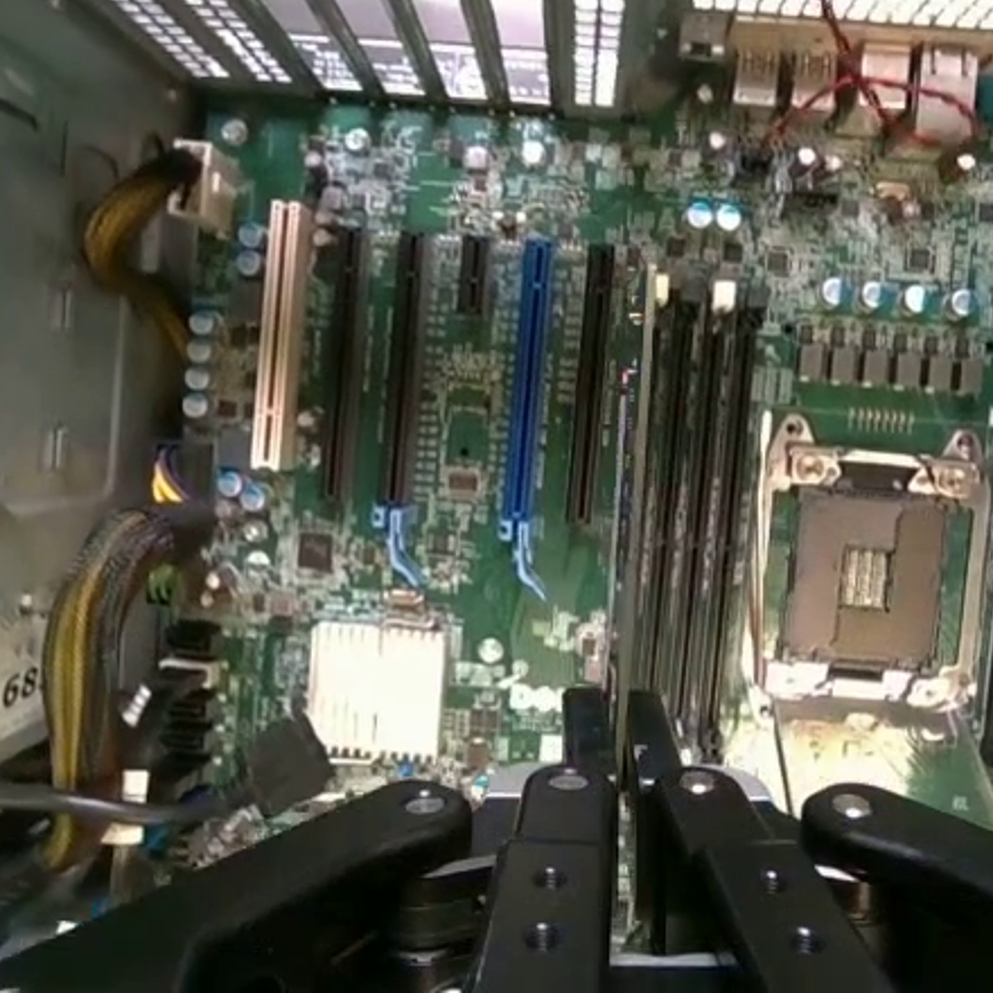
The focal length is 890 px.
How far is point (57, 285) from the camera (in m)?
0.235
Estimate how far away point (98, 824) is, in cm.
23.0
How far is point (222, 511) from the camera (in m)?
0.287
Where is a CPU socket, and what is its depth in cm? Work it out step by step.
Location: (870, 565)
Endpoints: (863, 699), (879, 451)
Span in the image = √((879 − 863)² + (699 − 451)²) = 249 px
Actual span ≈ 8.1 cm
Distance = focal length × actual span / span in the image = 890 × 8.1 / 249 = 29.0 cm
